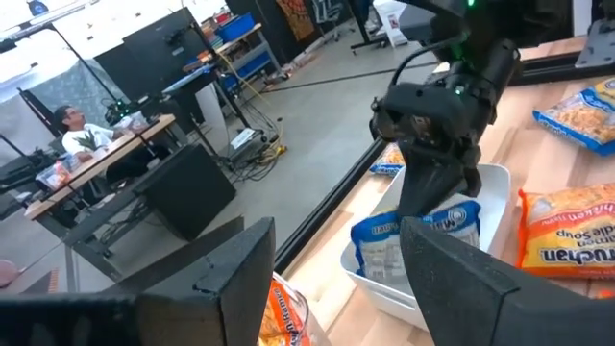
Q: Locate the packet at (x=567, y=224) in 3D relative to the camera. Output x, y, z in millimetres, where the axes are x forward, y left, z up.
A: (320, -268, -50)
